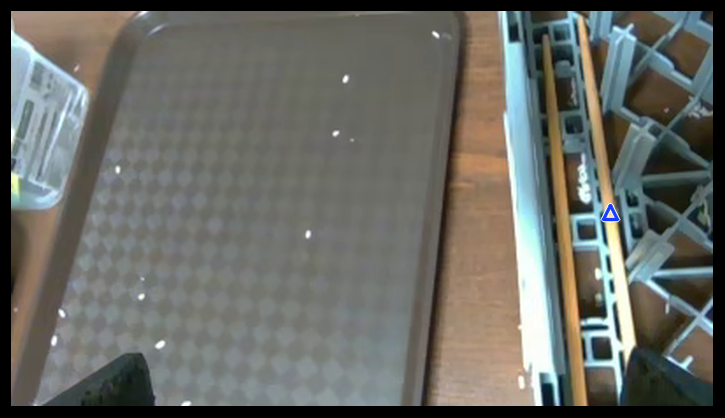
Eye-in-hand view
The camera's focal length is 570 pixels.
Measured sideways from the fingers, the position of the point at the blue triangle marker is 0.125 metres right.
